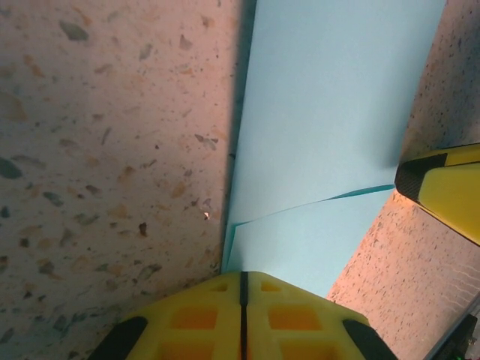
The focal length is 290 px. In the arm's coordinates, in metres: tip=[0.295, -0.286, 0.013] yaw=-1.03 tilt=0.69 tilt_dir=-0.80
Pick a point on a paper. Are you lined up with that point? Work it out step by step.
Paper: at (335, 67)
Going straight down, the gripper lands at: (239, 282)
Offset right in the picture ≈ 0.038 m
Offset up in the picture ≈ 0.067 m
Picture right, in the arm's axes = (cos(yaw), sin(yaw)) = (cos(-1.03), sin(-1.03)) = (0.515, -0.857)
Picture up, in the arm's axes = (-sin(yaw), cos(yaw)) = (0.857, 0.515)
Move = offset right × picture right + offset up × picture up = 0.038 × (0.515, -0.857) + 0.067 × (0.857, 0.515) = (0.077, 0.002) m
Goal = tip + move = (0.295, -0.286) + (0.077, 0.002) = (0.372, -0.284) m
Length of the move = √(0.077² + 0.002²) = 0.077 m
Lined up (within 0.02 m)? 0.077 ≥ 0.02, so no
